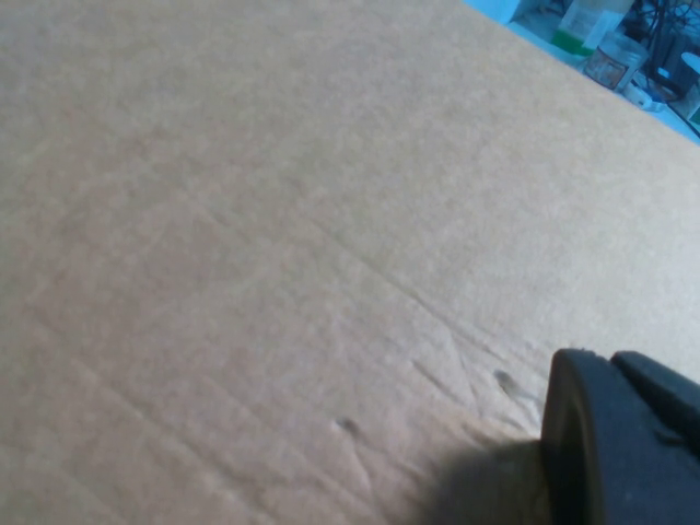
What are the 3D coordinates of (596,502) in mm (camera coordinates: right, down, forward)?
(28, 26, 76)

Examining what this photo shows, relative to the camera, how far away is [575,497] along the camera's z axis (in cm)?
10.0

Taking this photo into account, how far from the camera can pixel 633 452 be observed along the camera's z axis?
8.6cm

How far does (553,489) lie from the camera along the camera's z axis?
0.360ft

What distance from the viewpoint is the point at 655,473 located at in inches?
3.20

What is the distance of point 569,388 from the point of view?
0.10 meters

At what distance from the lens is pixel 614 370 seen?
113 mm

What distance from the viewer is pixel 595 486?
79mm

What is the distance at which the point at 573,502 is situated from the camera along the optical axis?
101 mm

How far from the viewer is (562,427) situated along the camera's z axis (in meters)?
0.11

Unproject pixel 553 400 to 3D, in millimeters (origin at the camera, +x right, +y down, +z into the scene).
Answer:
(34, 22, 112)

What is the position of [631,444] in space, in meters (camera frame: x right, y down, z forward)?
(0.036, 0.023, 0.088)
